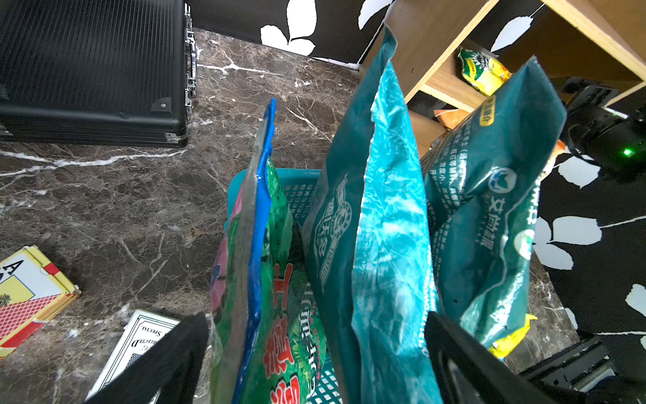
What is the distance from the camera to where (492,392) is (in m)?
0.064

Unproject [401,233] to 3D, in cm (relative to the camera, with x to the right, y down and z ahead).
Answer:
(4.4, 1.8, 11.9)

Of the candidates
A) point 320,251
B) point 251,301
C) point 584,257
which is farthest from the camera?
point 584,257

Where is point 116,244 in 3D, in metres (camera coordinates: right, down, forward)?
(-0.245, 0.055, 0.277)

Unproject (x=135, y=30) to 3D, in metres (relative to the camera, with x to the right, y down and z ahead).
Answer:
(-0.270, -0.230, 0.336)

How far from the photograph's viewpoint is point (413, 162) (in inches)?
5.16

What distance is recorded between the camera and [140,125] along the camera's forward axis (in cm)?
29.5

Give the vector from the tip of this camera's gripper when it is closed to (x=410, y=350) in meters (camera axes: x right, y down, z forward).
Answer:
(0.043, 0.016, 0.009)

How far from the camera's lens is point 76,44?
11.56 inches

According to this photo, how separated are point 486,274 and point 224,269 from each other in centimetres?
17.1

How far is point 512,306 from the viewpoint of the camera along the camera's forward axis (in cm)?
14.8

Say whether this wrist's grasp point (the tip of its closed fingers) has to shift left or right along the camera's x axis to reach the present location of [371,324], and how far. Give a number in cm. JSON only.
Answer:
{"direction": "right", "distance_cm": 2.5}

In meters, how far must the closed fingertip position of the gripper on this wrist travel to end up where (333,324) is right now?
0.022

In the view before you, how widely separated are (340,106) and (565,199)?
0.644m

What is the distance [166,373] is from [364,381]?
0.073 meters

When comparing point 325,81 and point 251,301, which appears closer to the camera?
point 251,301

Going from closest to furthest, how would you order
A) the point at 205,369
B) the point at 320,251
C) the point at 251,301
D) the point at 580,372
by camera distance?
the point at 251,301 < the point at 320,251 < the point at 205,369 < the point at 580,372

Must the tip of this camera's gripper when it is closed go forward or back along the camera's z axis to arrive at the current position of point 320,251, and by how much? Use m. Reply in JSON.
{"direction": "forward", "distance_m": 0.055}

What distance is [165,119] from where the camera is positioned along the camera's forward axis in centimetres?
30.2

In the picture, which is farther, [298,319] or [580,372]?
[580,372]

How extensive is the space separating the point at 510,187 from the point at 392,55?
12.3 cm

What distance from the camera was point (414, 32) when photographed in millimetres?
417

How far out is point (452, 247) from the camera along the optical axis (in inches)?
6.89

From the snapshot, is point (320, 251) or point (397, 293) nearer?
point (397, 293)

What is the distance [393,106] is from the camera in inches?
5.59

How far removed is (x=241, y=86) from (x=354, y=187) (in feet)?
1.353

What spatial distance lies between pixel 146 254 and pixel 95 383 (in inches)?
4.78
